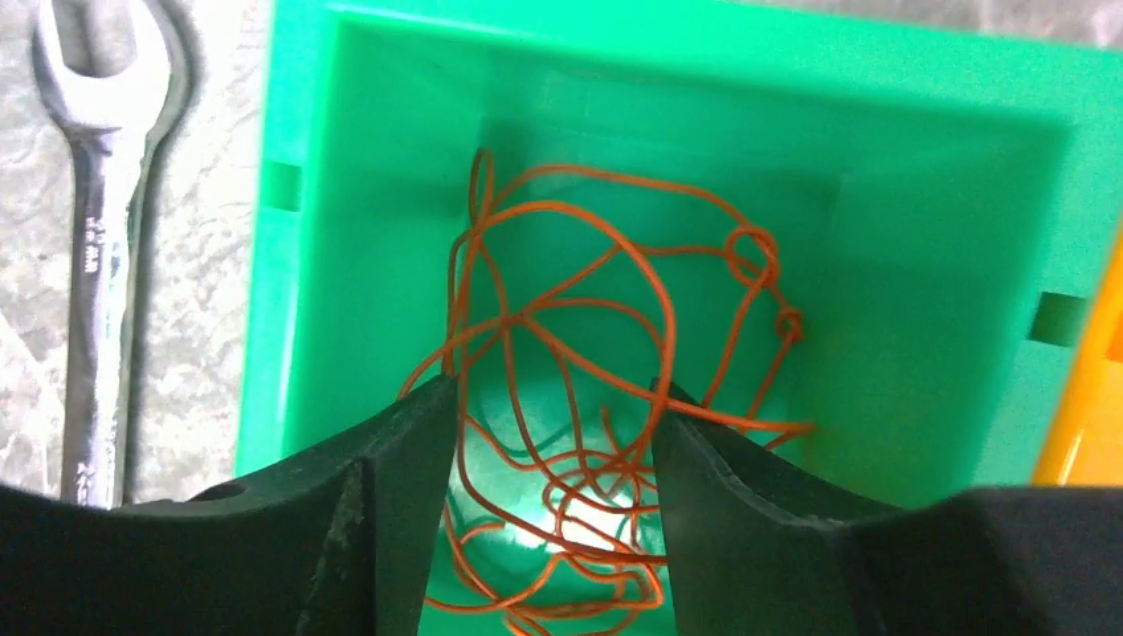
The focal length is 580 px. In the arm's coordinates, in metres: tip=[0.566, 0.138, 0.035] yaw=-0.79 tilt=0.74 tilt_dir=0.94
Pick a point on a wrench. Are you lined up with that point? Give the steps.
Wrench: pixel (114, 113)
Going straight down, the gripper lands at: (559, 374)
Offset right in the picture ≈ -0.129 m
Offset up in the picture ≈ 0.074 m
Picture right, in the arm's axes = (cos(yaw), sin(yaw)) = (cos(-0.79), sin(-0.79)) = (0.704, -0.710)
Picture up, in the arm's axes = (-sin(yaw), cos(yaw)) = (0.710, 0.704)
Move = offset right × picture right + offset up × picture up = -0.129 × (0.704, -0.710) + 0.074 × (0.710, 0.704) = (-0.038, 0.144) m
Target = tip + move = (0.566, 0.138) + (-0.038, 0.144) = (0.528, 0.282) m
Length of the move = √((-0.038)² + 0.144²) = 0.149 m
Lined up (within 0.02 m)? 0.149 ≥ 0.02, so no
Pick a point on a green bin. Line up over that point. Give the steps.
Green bin: pixel (914, 146)
Going straight down, the gripper lands at: (559, 374)
Offset right in the picture ≈ 0.071 m
Offset up in the picture ≈ 0.055 m
Picture right, in the arm's axes = (cos(yaw), sin(yaw)) = (cos(-0.79), sin(-0.79)) = (0.704, -0.710)
Picture up, in the arm's axes = (-sin(yaw), cos(yaw)) = (0.710, 0.704)
Move = offset right × picture right + offset up × picture up = 0.071 × (0.704, -0.710) + 0.055 × (0.710, 0.704) = (0.089, -0.012) m
Target = tip + move = (0.566, 0.138) + (0.089, -0.012) = (0.655, 0.126) m
Length of the move = √(0.089² + (-0.012)²) = 0.090 m
Lined up already (within 0.02 m)? 0.090 ≥ 0.02, so no
